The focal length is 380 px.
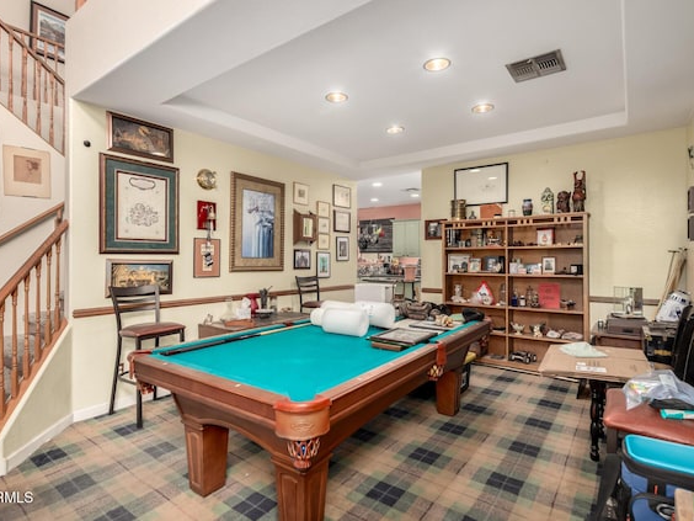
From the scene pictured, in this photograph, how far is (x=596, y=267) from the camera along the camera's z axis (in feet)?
14.5

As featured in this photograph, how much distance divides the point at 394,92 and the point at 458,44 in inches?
32.0

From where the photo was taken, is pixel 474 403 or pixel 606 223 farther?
pixel 606 223

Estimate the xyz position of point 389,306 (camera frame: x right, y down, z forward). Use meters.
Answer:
(0.33, 0.35, 2.97)

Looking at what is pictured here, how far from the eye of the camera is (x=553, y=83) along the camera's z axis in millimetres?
3133

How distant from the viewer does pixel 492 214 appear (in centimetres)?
502

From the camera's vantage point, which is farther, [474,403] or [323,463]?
[474,403]

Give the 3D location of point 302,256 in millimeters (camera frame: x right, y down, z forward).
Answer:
(-620, -51, 5266)

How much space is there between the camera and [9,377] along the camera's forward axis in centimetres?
285

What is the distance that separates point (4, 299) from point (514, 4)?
352 centimetres

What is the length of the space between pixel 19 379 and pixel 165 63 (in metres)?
2.45

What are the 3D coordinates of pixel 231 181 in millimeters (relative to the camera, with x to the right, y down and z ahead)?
(-1294, -884, 4288)

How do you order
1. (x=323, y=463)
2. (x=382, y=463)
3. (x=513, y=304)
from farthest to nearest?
(x=513, y=304)
(x=382, y=463)
(x=323, y=463)

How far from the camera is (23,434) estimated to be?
250cm

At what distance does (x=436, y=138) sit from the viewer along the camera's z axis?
181 inches

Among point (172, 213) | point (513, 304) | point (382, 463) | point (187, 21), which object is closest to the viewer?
point (187, 21)

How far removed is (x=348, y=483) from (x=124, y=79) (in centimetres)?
306

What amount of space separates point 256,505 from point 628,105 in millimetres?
4130

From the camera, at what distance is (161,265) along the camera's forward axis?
144 inches

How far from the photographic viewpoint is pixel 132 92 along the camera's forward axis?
2.92 m

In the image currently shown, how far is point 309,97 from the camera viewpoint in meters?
3.42

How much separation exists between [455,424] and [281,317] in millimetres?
1995

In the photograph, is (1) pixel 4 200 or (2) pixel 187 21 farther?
(1) pixel 4 200
